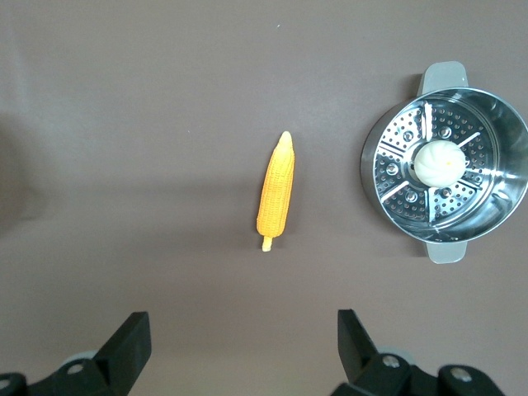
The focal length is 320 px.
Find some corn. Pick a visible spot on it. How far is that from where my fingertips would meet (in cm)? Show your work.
Where the fingertips would meet: at (244, 315), depth ≈ 16.4 cm
Corn: at (274, 200), depth ≈ 53.0 cm
Ahead = object depth - fingertip depth = 53.0 - 16.4 = 36.6 cm
Right of the fingertips ≈ 2.5 cm
Down from the fingertips ≈ -5.8 cm
Distance = sqrt(ahead^2 + right^2 + down^2) = sqrt(36.6^2 + 2.5^2 + (-5.8)^2) = 37.1 cm
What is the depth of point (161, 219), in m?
0.588
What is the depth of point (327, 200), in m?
0.571
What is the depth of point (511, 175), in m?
0.513
